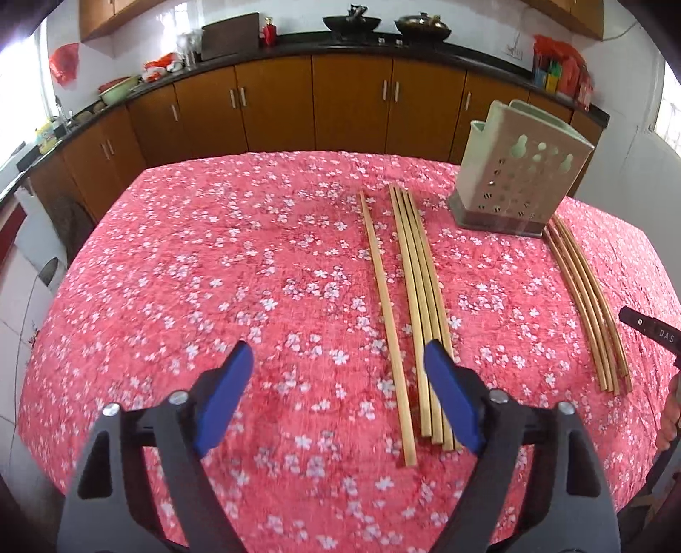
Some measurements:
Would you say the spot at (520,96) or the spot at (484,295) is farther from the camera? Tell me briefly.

The spot at (520,96), by depth.

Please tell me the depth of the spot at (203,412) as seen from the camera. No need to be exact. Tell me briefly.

The depth is 3 inches.

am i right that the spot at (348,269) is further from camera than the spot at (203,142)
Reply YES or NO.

NO

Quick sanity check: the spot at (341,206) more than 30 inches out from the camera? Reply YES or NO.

NO

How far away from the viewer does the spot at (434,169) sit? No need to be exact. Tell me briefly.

That's 13 inches.

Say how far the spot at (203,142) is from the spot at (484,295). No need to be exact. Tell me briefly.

Roughly 62 inches in a straight line.

